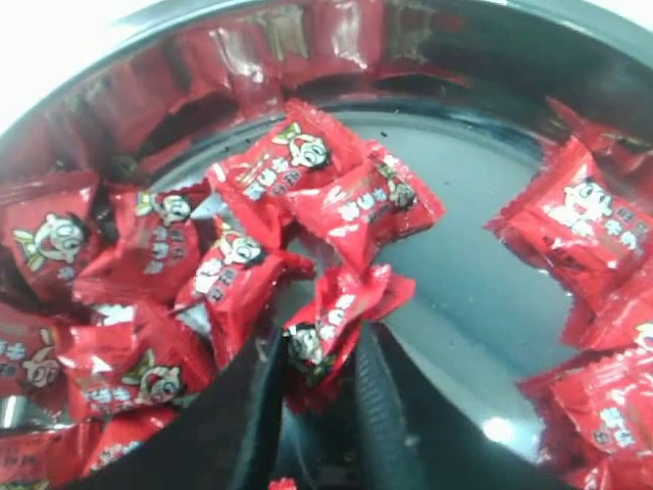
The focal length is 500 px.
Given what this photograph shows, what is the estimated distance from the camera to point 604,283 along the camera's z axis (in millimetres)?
131

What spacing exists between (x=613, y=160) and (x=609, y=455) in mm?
76

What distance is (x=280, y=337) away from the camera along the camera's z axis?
0.105 m

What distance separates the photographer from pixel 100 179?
12.6cm

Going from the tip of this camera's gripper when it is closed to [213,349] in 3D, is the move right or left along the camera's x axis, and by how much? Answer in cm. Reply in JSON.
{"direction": "left", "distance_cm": 2.7}

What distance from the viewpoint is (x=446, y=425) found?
7.6cm

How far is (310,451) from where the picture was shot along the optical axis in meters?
0.129

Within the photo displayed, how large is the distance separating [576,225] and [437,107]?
51 millimetres

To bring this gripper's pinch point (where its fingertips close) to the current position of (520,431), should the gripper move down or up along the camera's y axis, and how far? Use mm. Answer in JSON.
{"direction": "down", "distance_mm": 22}

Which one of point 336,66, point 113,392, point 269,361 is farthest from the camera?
point 336,66

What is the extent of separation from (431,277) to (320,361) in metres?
0.047

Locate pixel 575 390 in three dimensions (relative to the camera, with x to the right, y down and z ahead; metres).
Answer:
(0.062, 0.041, 0.125)

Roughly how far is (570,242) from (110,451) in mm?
123

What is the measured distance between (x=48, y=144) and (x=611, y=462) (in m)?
0.149

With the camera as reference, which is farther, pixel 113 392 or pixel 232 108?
pixel 232 108

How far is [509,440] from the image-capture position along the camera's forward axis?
0.132m

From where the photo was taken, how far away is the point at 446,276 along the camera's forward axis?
14.2cm

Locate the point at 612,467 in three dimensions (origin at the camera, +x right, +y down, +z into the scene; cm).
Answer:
(6.3, 5.3, 11.1)

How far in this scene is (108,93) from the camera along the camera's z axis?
12.5 centimetres

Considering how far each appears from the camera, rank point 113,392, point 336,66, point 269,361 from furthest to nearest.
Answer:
point 336,66 > point 113,392 > point 269,361

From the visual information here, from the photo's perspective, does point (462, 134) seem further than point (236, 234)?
Yes

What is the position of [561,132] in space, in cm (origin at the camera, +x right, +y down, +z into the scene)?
(6.7, -2.6, 14.3)

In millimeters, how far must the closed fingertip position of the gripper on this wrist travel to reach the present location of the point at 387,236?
34

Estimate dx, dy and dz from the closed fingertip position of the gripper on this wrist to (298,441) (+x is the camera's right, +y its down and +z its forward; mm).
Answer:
(-6, 24, 10)

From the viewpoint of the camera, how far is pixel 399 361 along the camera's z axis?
0.314 ft

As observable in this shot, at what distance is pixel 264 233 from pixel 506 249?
6.9 cm

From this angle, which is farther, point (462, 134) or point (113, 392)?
point (462, 134)
